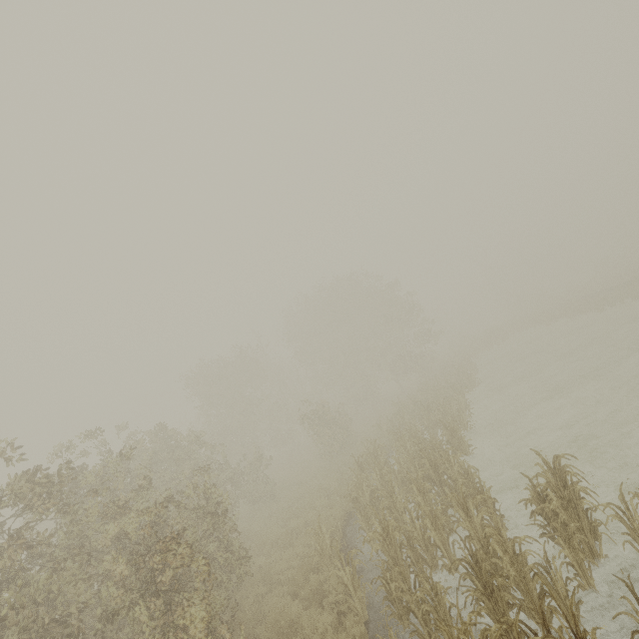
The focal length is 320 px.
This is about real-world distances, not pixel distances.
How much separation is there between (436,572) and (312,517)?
252 inches

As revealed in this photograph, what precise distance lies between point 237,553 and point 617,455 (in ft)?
37.3

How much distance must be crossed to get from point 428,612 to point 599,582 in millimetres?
3167

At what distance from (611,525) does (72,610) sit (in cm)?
1108

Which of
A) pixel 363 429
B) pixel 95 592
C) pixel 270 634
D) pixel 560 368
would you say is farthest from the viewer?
pixel 363 429

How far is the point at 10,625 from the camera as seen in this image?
5555 millimetres

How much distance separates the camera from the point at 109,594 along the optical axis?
7.34 meters

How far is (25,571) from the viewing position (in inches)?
298

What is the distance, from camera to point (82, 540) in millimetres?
8156

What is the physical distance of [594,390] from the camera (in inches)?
569

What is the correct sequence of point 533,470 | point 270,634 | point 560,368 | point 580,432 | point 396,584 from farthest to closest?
1. point 560,368
2. point 580,432
3. point 533,470
4. point 270,634
5. point 396,584

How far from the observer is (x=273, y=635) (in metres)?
7.27

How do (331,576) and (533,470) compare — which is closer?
(331,576)

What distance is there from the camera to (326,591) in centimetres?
824

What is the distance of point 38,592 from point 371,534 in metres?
7.01

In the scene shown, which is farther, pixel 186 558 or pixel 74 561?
pixel 74 561

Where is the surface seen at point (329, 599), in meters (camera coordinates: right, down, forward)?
(0.25, 6.66, 7.60)

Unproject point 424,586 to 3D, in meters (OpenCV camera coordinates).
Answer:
(1.90, 4.83, 5.77)

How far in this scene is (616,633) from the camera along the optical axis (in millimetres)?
4867

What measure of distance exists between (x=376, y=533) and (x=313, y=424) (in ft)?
47.6

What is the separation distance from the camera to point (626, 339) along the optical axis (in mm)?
19141

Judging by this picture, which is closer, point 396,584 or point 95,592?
point 396,584

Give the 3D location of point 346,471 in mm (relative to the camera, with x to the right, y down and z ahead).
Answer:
(1431, 7938, 16656)
